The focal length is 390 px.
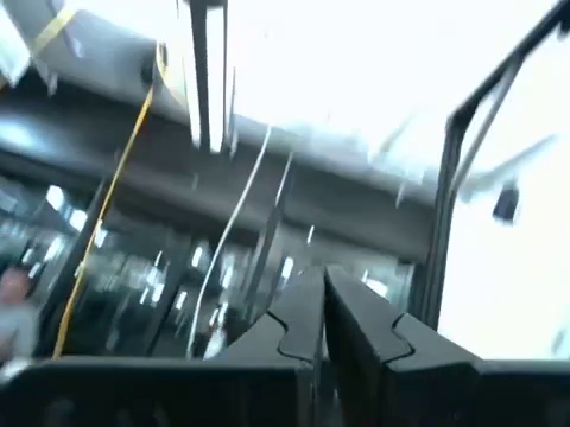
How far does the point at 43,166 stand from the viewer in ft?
11.457

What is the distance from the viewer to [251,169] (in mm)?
3769

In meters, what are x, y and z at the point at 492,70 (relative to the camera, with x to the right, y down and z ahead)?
(0.451, -0.312, 0.829)

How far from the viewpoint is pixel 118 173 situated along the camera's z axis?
3.527 m

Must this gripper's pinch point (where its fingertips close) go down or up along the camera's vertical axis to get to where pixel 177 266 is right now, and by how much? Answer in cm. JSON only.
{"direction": "down", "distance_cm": 47.2}

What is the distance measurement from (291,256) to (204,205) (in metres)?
0.937

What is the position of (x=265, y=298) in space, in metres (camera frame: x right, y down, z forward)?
(-0.177, 0.768, 3.476)

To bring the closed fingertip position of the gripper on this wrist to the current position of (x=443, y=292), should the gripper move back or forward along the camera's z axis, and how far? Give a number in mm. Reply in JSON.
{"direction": "forward", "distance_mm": 732}

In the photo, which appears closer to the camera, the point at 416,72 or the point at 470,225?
the point at 416,72

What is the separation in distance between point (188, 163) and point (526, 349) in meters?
3.255

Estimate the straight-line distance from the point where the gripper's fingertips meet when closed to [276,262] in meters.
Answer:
3.497

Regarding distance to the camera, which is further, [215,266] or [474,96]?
[215,266]

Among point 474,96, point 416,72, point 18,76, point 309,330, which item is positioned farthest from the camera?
point 18,76

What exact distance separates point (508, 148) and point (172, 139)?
2.944 m

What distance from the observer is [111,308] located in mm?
3413

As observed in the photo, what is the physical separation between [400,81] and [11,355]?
3.074 metres

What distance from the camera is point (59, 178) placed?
11.483ft

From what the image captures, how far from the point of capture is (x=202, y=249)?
11.979 ft

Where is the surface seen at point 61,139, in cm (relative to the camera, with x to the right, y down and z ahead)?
(-206.7, -68.6, 354.9)

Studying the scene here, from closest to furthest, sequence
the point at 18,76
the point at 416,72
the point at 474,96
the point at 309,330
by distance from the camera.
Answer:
1. the point at 309,330
2. the point at 474,96
3. the point at 416,72
4. the point at 18,76

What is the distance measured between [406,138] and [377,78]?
67.7 cm

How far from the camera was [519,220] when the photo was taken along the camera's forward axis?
3.132m

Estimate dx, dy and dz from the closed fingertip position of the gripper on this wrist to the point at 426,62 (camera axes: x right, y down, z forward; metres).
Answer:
(0.910, -1.003, 2.373)

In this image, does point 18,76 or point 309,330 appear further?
point 18,76

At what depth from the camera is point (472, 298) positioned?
3.321 metres

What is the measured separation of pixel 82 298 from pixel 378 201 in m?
2.898

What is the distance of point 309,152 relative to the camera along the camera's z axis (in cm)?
374.8
